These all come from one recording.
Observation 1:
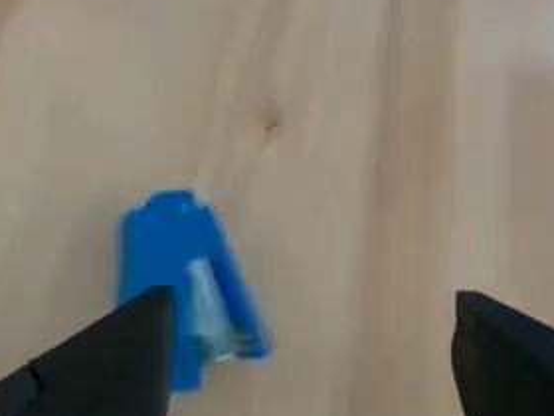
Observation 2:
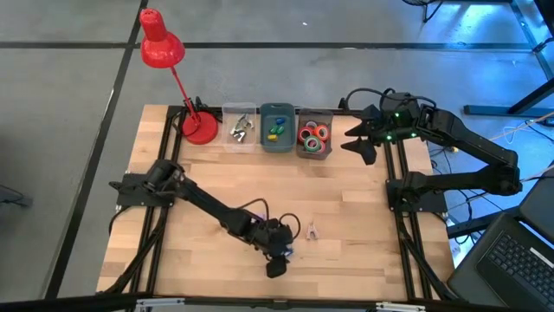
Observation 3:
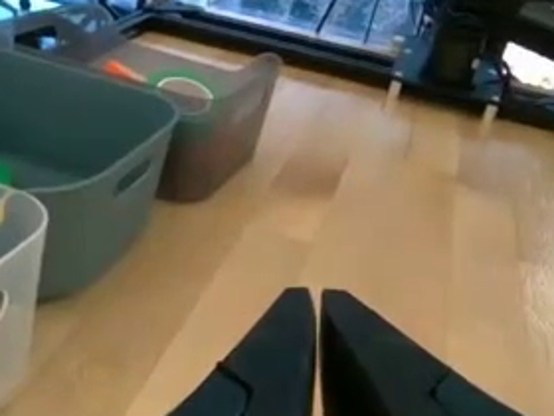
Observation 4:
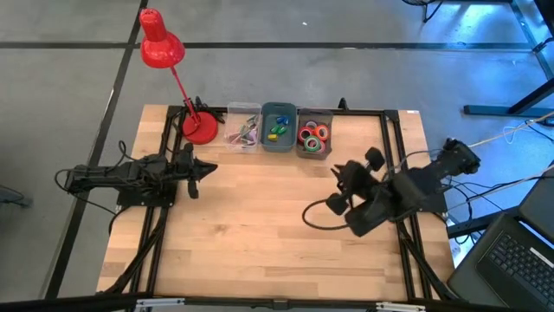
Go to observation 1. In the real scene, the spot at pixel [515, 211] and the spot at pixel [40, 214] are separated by 13.0 cm, point to point.
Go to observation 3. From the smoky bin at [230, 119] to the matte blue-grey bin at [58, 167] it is 12.3 cm.
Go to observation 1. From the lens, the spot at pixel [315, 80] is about 16.4 cm away.
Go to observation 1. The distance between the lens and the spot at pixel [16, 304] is 12.3 cm.
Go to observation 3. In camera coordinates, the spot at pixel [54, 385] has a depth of 28.8 cm.
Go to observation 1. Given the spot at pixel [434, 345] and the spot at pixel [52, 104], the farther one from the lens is the spot at pixel [434, 345].
